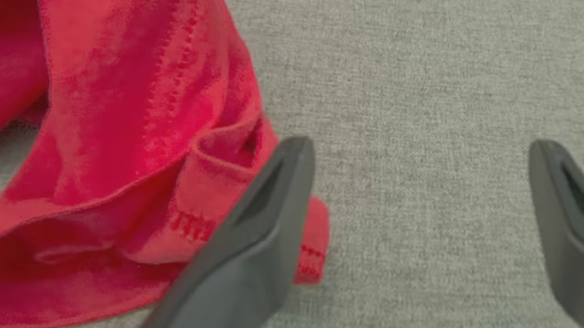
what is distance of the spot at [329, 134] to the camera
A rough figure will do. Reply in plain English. In camera coordinates, the spot at [329, 134] has a depth of 17 centimeters.
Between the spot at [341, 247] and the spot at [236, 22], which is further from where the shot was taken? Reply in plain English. From the camera's viewpoint, the farther of the spot at [236, 22] and the spot at [341, 247] is the spot at [236, 22].
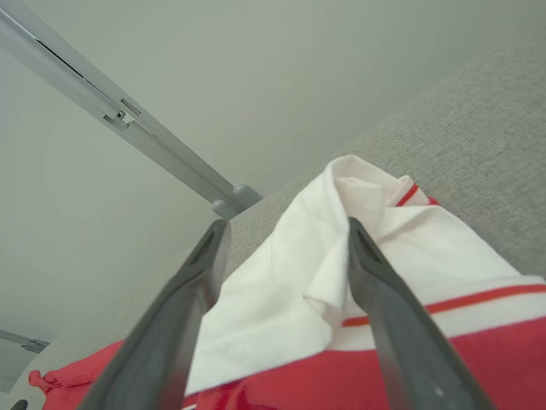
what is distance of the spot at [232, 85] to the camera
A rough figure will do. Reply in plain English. In camera coordinates, the spot at [232, 85] has a depth of 47 centimeters.
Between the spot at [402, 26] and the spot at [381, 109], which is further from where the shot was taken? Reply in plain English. From the camera's viewpoint, the farther of the spot at [381, 109] and the spot at [402, 26] is the spot at [381, 109].
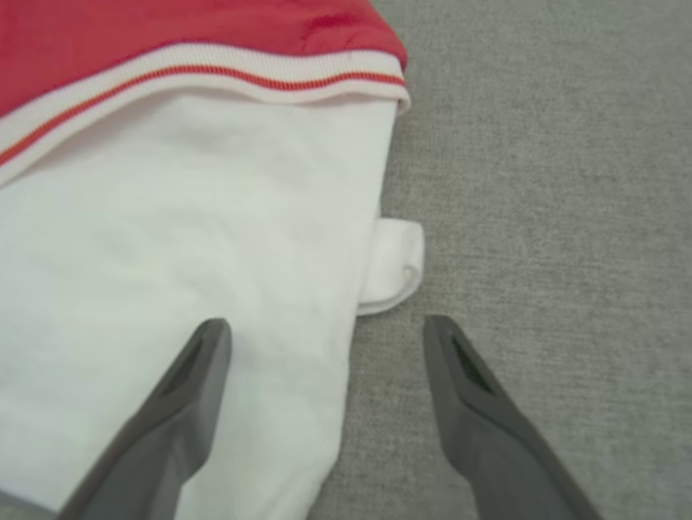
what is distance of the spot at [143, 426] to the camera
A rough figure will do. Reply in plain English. In camera coordinates, the spot at [143, 426] has a depth of 7 centimeters.
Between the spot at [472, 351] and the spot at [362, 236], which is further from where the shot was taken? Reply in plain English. From the camera's viewpoint, the farther of the spot at [362, 236] and the spot at [472, 351] is the spot at [362, 236].
